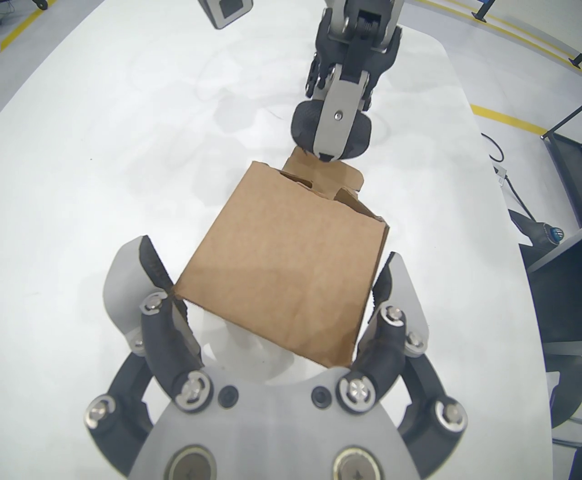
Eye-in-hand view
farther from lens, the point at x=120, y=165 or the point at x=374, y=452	The point at x=120, y=165.
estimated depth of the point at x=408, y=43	0.363 metres.
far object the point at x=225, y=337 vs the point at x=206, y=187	The point at x=206, y=187.
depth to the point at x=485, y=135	1.211 metres.
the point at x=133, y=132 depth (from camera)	0.207 metres.
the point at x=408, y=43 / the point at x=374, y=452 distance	0.560 metres.
